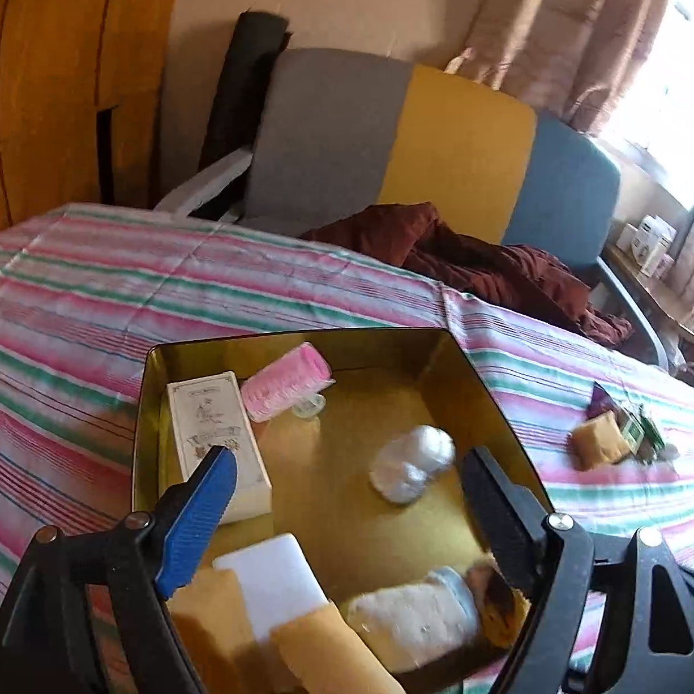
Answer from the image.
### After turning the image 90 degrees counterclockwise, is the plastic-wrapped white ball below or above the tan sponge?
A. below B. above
A.

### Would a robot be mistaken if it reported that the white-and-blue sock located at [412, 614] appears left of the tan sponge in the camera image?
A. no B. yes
A.

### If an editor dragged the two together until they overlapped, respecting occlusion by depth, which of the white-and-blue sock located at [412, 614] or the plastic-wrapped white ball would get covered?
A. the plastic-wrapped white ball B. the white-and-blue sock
A.

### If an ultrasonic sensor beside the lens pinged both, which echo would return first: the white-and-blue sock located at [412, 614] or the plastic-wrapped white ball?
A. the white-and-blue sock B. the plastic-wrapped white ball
A.

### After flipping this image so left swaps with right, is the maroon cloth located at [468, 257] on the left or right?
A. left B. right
A.

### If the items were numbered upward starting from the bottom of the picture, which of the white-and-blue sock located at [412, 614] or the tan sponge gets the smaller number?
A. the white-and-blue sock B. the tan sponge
A.

